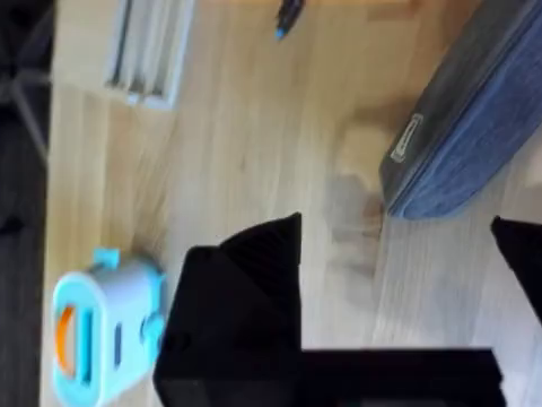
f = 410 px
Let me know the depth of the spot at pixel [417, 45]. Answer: Depth: 34.2 centimeters.
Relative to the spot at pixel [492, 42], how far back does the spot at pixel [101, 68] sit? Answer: Roughly 17.3 centimeters.
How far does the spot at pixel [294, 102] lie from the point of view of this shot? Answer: Maybe 39.0 centimeters.
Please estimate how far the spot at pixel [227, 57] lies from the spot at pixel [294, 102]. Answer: Roughly 8.5 centimeters.
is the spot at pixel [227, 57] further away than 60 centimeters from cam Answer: Nope
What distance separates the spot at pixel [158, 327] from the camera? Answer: Roughly 44.8 centimeters from the viewpoint.
